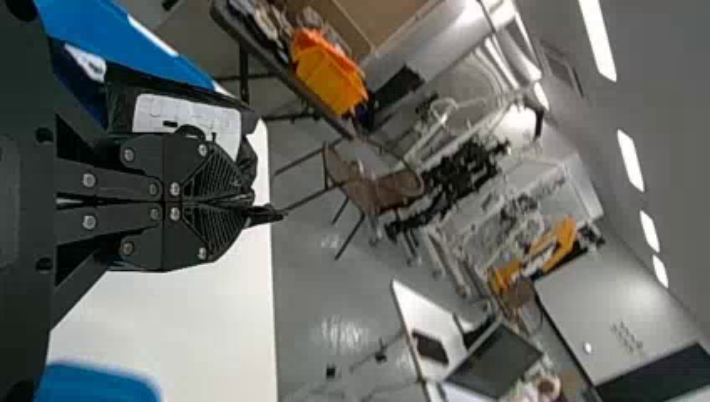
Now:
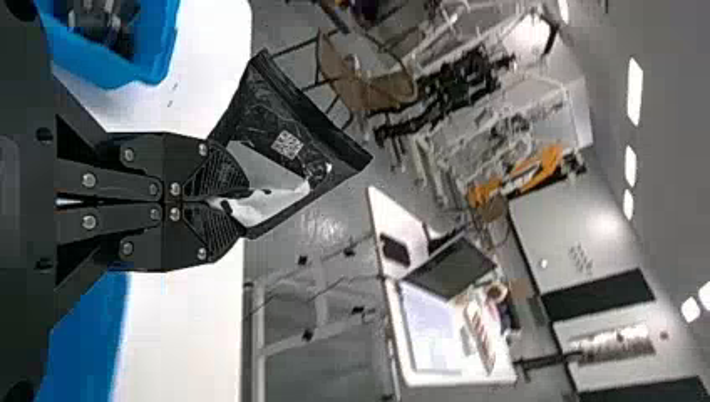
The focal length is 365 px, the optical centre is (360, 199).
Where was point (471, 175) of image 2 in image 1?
[488, 260]
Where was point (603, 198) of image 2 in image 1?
[632, 267]
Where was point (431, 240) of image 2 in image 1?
[465, 333]
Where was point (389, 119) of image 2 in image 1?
[398, 215]
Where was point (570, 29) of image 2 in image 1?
[552, 112]
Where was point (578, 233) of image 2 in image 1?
[616, 309]
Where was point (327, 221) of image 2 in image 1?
[350, 326]
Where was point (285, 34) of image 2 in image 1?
[295, 149]
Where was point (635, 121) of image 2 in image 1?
[640, 186]
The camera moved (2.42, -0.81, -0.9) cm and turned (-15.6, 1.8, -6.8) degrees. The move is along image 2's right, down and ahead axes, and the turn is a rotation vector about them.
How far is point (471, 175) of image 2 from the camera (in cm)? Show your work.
Same point in image 1: (488, 260)
Lens distortion: small
With the camera's turn undone = (488, 260) rotated by (15.6, -1.8, 6.8) degrees = (472, 174)
Disparity in x = 472 − 471 = 1 px, too small to triangulate
Depth by eye ≈ 547.7 cm
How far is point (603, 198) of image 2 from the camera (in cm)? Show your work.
Same point in image 1: (632, 267)
Lens distortion: small
With the camera's turn undone = (632, 267) rotated by (15.6, -1.8, 6.8) degrees = (605, 196)
Disparity in x = 605 − 603 = 2 px, too small to triangulate
Depth by eye ≈ 727.6 cm
